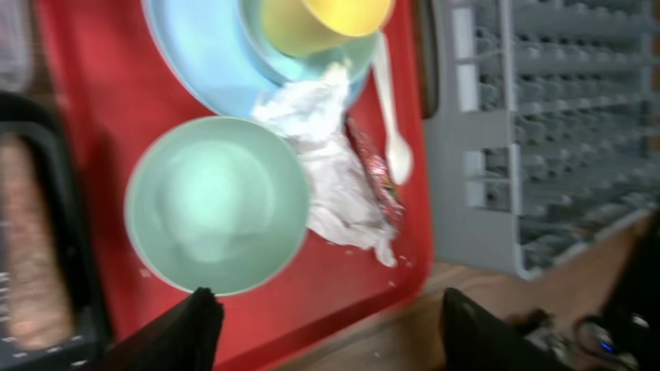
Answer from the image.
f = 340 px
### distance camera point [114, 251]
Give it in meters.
0.222 m

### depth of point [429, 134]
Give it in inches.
14.4 in

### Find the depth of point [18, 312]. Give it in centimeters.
18.2 cm

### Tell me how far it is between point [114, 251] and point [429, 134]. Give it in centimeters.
30.8 cm

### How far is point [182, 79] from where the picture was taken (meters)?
0.224 m

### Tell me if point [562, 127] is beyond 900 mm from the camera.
nope

